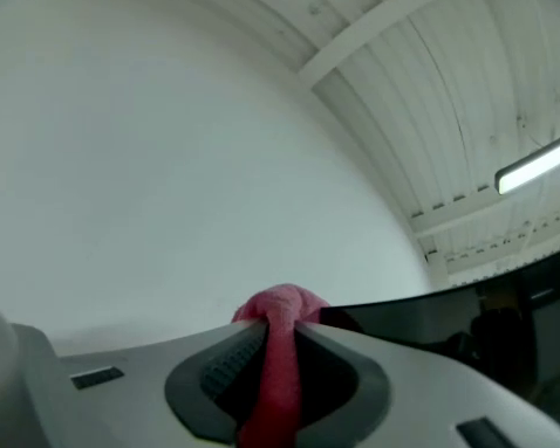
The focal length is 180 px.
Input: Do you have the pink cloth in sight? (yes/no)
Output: Yes
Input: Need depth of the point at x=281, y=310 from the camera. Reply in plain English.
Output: 0.101 metres or so.
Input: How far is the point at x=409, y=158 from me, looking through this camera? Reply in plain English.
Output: Its depth is about 1.138 metres.
